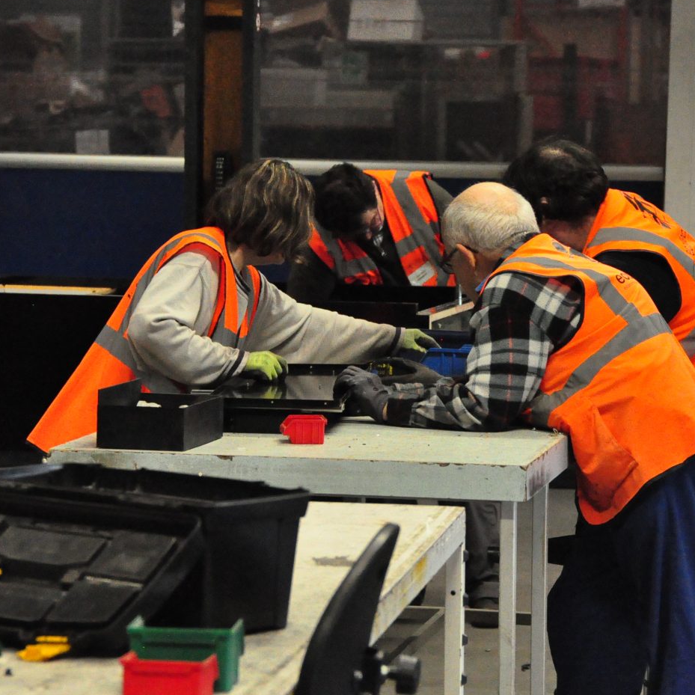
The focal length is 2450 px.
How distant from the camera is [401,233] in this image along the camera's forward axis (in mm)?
9623

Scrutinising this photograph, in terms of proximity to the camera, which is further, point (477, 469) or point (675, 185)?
point (675, 185)

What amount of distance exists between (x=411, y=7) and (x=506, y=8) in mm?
518

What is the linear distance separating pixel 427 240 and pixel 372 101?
397 centimetres

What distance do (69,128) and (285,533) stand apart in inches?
442

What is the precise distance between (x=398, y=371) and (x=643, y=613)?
133 centimetres

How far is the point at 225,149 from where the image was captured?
799 centimetres

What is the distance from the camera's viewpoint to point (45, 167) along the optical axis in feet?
44.1

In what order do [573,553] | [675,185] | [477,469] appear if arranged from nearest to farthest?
[477,469] → [573,553] → [675,185]

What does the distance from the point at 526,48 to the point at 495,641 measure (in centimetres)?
612

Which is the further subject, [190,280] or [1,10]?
[1,10]

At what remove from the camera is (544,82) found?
13.3m

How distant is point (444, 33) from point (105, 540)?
35.8 ft

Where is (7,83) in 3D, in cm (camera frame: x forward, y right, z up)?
(1391, -193, 150)

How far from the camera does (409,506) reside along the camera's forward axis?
12.8 ft

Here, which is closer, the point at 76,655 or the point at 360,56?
the point at 76,655

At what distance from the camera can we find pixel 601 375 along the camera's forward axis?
4.91 metres

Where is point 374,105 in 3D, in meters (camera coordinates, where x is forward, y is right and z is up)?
(13.50, 0.15, 1.34)

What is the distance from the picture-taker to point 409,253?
9.57 metres

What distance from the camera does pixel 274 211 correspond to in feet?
19.7

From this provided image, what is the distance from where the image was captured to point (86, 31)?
45.1 feet

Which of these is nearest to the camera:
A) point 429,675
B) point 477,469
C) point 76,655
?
point 76,655

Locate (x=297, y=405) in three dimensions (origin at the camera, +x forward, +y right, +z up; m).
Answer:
(5.07, -0.10, -0.12)
